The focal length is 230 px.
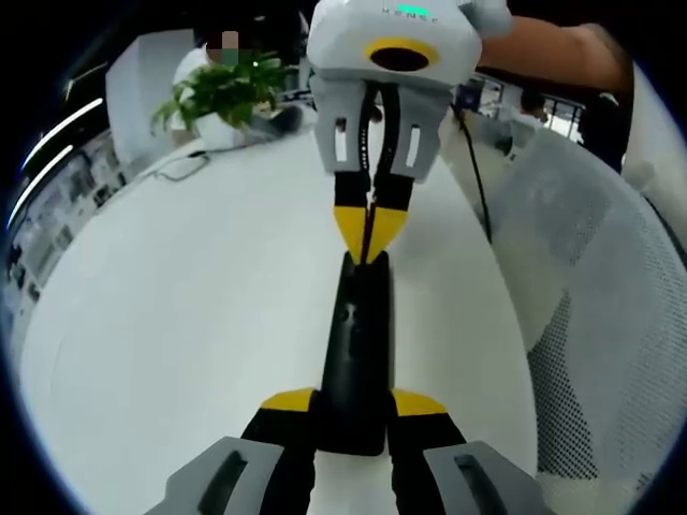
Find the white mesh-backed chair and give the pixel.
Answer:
[601, 322]

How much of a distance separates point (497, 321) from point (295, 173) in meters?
0.341

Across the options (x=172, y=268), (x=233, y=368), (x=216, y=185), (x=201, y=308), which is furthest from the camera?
(x=216, y=185)

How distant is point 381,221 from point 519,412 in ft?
0.537

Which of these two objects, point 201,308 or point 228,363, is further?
point 201,308

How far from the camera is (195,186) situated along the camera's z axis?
1.118 feet

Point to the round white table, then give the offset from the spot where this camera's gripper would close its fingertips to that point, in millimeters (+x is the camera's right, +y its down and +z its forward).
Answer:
[193, 322], offset (-130, -13, 26)

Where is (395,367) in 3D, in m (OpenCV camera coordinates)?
(0.026, 0.057, 0.134)

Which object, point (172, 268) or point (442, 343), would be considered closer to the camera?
point (442, 343)

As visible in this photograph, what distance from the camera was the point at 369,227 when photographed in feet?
0.504

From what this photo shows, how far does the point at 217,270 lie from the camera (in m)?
0.189

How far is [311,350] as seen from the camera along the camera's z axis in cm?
14.2

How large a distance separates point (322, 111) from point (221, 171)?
1.301 ft

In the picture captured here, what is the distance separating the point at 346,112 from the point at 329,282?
0.125m

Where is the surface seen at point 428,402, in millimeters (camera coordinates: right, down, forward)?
(32, 55, 84)

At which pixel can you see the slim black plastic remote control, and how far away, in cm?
(357, 354), 12.9 cm

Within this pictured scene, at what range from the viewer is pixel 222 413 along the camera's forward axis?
0.351ft

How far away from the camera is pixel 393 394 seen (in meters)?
0.096

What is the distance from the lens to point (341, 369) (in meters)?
0.124

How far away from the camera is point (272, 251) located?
0.205 metres
